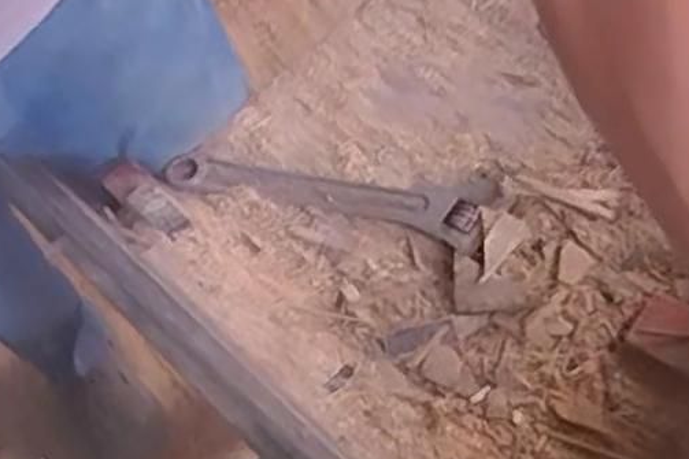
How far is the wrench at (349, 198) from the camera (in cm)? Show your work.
Edges: (162, 171), (494, 201)
True size across the line of sight ~ 24.5 cm
Size in pixels = sqrt((494 - 162)**2 + (201 - 171)**2) = 333 px
Focal length ~ 960 px
Depth = focal length * true size / size in pixels = 960 * 24.5 / 333 = 70.6 cm
